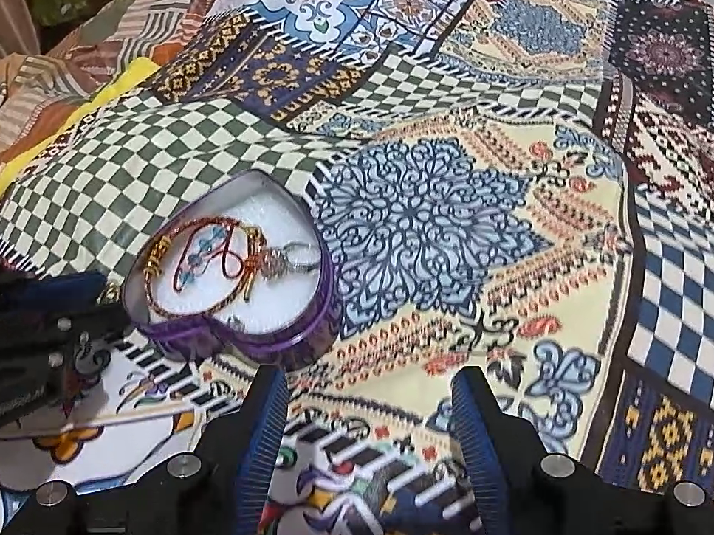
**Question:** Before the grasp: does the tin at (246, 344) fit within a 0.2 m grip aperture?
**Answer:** yep

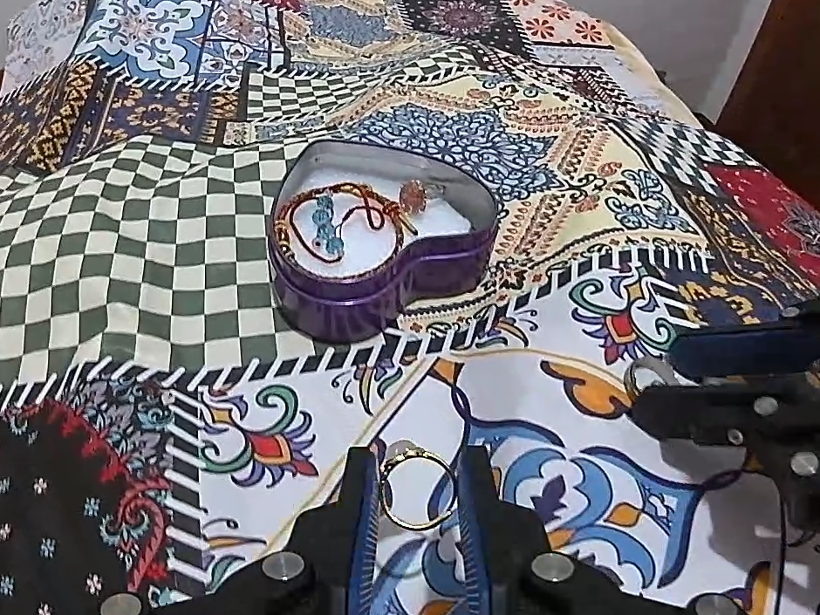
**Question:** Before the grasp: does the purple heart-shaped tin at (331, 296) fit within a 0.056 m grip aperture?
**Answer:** nope

